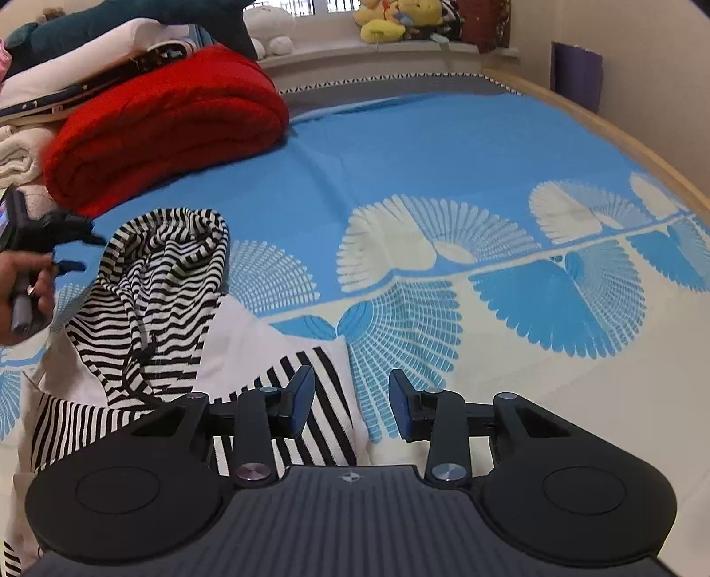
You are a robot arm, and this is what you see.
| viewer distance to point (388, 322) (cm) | 32.8 |
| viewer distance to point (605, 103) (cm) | 81.7 |
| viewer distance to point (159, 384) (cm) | 29.5 |
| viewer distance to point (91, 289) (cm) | 39.3 |
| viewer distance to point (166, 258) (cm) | 41.3 |
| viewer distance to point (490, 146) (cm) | 57.4 |
